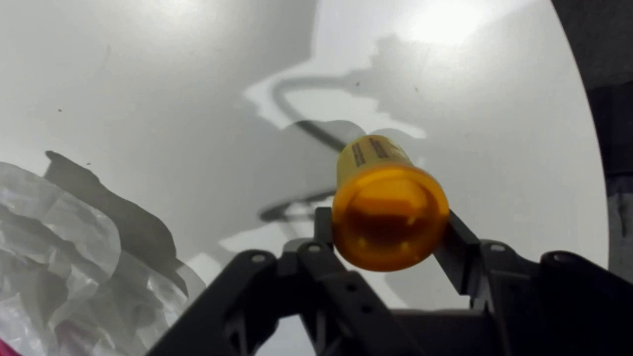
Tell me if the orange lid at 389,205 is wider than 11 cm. no
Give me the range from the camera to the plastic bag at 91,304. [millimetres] 205 mm
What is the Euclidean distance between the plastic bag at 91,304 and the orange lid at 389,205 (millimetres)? 177 mm
